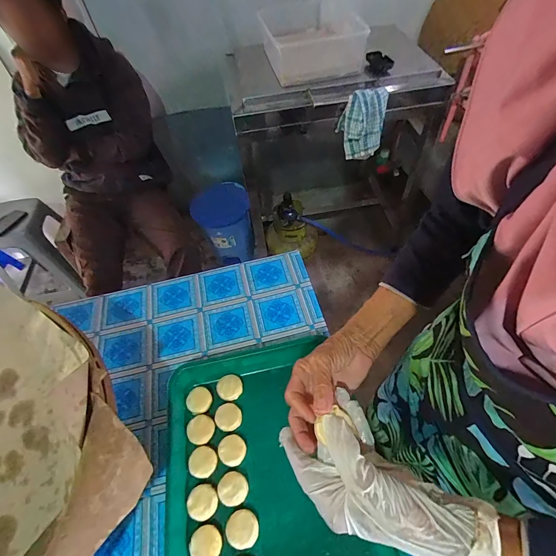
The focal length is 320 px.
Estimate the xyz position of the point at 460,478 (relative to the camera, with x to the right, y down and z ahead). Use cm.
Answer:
(24.7, 27.0, 43.2)

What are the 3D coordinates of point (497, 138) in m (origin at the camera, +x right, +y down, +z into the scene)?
(0.138, -0.088, 0.201)

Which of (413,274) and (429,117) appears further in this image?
(429,117)

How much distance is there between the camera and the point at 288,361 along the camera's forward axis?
537 mm

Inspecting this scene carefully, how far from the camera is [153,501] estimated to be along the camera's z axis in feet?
1.472

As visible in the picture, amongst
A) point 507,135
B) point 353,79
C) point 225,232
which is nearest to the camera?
point 507,135

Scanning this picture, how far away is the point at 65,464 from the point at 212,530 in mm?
199

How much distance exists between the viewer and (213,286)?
2.167ft

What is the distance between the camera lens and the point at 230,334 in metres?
0.592

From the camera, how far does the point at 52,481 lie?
14.41 inches

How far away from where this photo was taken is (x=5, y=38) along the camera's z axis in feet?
4.109

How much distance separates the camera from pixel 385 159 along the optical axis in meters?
1.706

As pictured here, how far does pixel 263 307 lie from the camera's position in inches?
24.35

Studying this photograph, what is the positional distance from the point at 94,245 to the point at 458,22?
1.580m

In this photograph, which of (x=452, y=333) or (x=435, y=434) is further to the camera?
(x=435, y=434)

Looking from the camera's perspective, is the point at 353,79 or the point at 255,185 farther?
the point at 255,185

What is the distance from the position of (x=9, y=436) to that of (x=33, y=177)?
1472 millimetres

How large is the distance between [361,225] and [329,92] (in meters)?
0.743

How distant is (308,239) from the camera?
4.739 feet

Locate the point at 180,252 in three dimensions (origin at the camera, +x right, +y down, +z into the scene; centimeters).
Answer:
(-34.8, -9.1, 114.0)

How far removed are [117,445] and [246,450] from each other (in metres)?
0.184

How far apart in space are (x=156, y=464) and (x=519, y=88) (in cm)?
57.8

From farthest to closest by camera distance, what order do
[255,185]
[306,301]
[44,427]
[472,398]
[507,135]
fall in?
1. [255,185]
2. [306,301]
3. [44,427]
4. [472,398]
5. [507,135]
